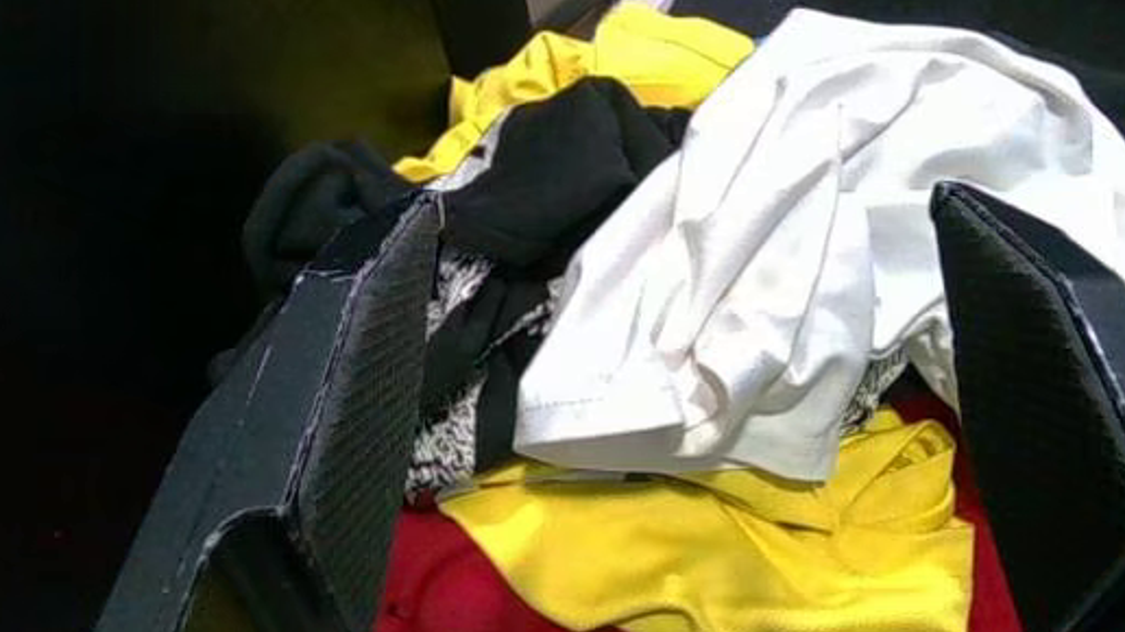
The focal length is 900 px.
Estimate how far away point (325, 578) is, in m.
0.073
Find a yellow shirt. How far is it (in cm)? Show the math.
Location: (801, 596)
Edge pixels: (539, 610), (971, 547)
Span in pixels = sqrt((971 - 539)**2 + (610 - 547)**2) = 437 px
Real span ~ 14.6 cm
Distance from the camera = focal length * real span / span in pixels = 900 * 14.6 / 437 = 30.1 cm
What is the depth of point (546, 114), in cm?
32.0
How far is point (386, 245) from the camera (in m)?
0.095
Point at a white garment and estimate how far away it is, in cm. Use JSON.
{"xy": [766, 264], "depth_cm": 26.9}
